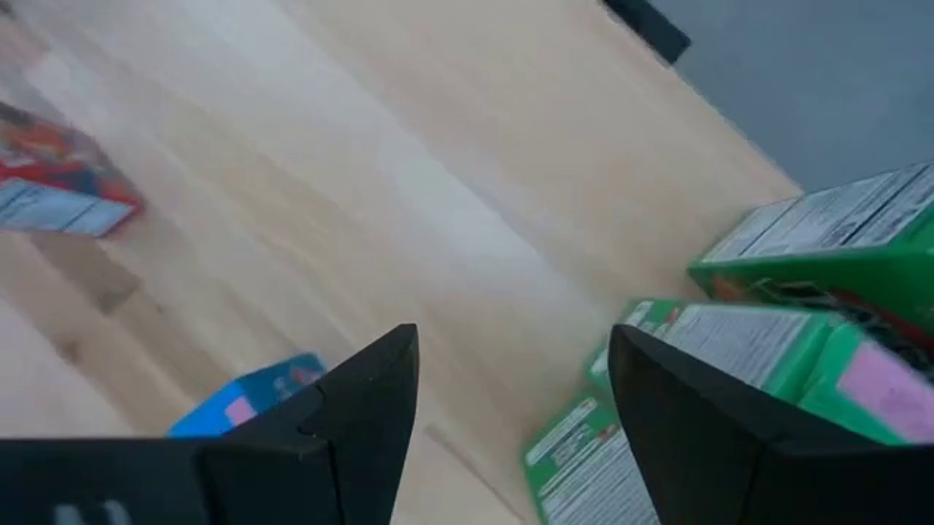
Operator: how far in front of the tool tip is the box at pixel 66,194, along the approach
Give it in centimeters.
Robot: 19.7cm
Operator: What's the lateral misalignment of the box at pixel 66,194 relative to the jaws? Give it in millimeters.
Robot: Left 269mm
